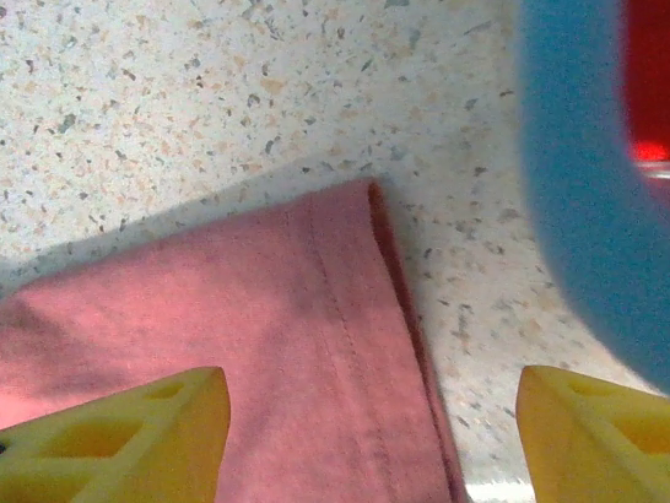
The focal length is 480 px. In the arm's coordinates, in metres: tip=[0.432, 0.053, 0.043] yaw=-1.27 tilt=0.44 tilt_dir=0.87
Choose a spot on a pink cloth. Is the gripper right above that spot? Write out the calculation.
Pink cloth: pixel (287, 297)
Where the gripper would land: (393, 353)
Error right in the picture: about -0.027 m
Error up in the picture: about 0.011 m
Picture right, in the arm's axes = (cos(yaw), sin(yaw)) = (cos(-1.27), sin(-1.27)) = (0.296, -0.955)
Picture up, in the arm's axes = (-sin(yaw), cos(yaw)) = (0.955, 0.296)
Move = error right * picture right + error up * picture up = -0.027 * (0.296, -0.955) + 0.011 * (0.955, 0.296) = (0.003, 0.029) m
New position = tip + move = (0.432, 0.053) + (0.003, 0.029) = (0.435, 0.082) m
Distance to move = sqrt(0.003^2 + 0.029^2) = 0.029 m
Lined up (within 0.02 m)? 0.029 >= 0.02, so no
